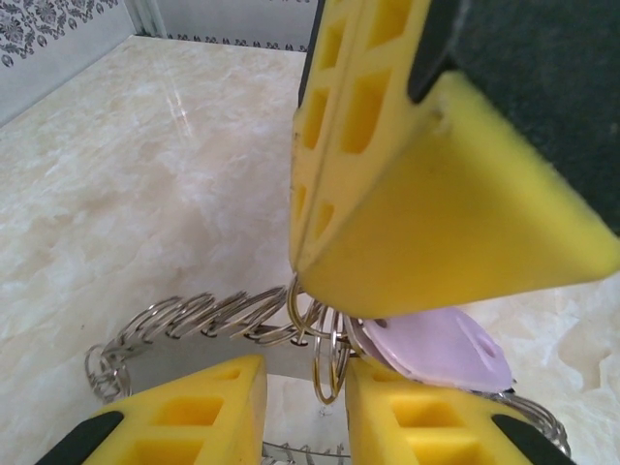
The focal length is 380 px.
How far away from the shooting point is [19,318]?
0.945ft

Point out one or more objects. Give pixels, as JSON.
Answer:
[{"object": "keyring", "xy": [184, 315]}]

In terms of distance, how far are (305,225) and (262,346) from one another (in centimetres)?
5.8

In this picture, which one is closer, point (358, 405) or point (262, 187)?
point (358, 405)

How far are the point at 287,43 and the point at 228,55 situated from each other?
0.121 meters

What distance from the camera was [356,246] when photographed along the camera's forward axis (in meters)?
0.050

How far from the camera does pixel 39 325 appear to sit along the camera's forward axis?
0.283m

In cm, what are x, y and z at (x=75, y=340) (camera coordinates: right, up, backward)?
(-16.5, -7.6, -27.3)

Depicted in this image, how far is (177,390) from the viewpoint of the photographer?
0.240ft

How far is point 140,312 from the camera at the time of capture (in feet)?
0.930

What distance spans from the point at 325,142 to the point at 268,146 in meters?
0.352

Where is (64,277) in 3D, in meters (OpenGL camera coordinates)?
(-0.197, -0.034, -0.311)

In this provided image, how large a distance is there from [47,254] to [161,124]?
0.641 feet

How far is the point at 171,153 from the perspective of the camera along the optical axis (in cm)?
40.8

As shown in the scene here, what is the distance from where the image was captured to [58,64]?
0.554 meters

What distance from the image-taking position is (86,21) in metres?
0.582

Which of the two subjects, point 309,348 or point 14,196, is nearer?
point 309,348

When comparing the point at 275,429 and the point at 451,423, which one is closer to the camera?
the point at 451,423
